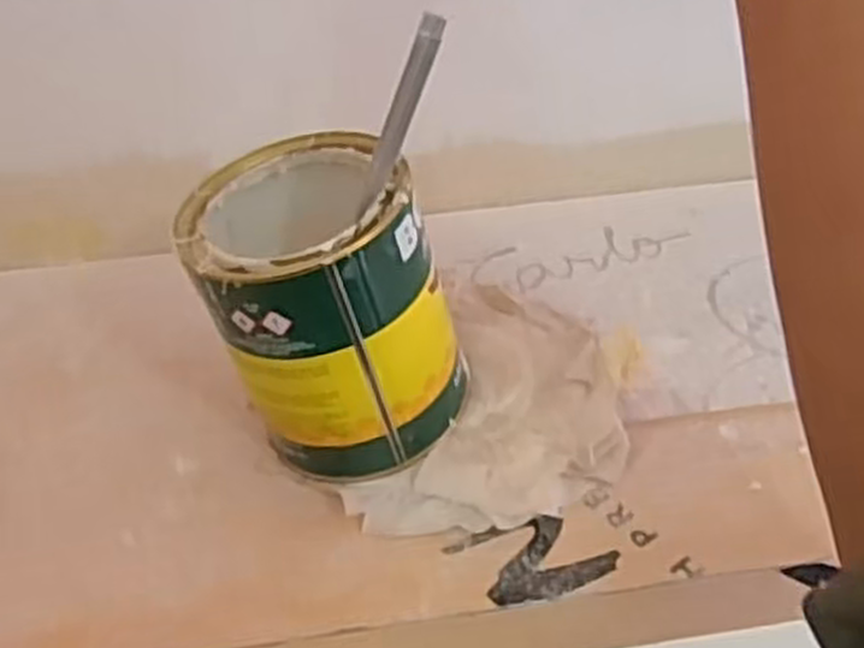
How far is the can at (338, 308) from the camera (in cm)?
44.8
